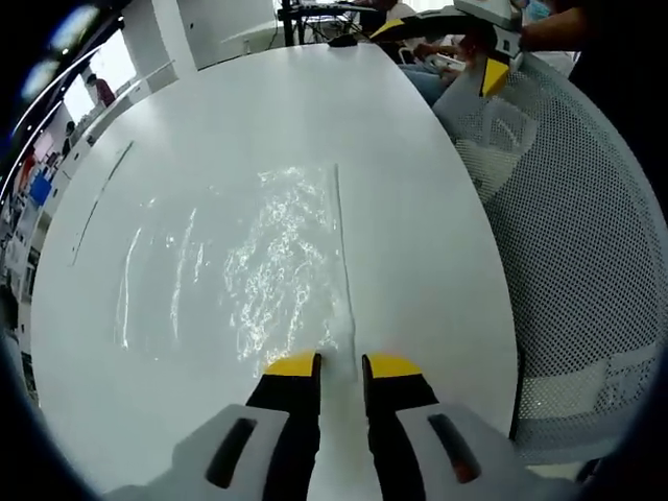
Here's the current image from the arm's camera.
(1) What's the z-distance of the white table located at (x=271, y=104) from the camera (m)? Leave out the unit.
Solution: 0.258
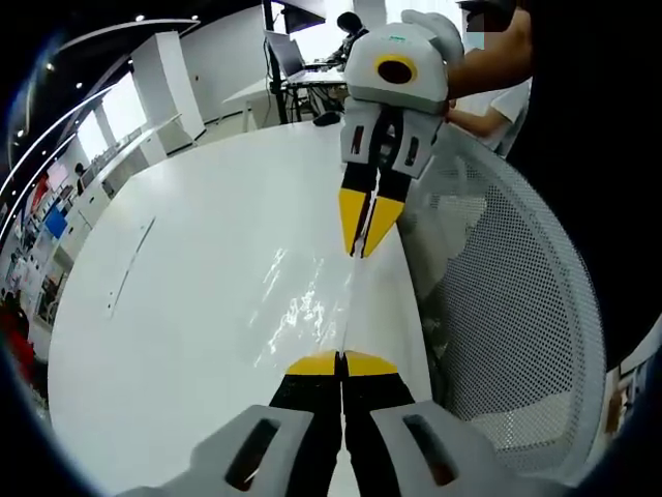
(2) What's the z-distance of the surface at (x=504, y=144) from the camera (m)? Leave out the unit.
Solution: 0.680
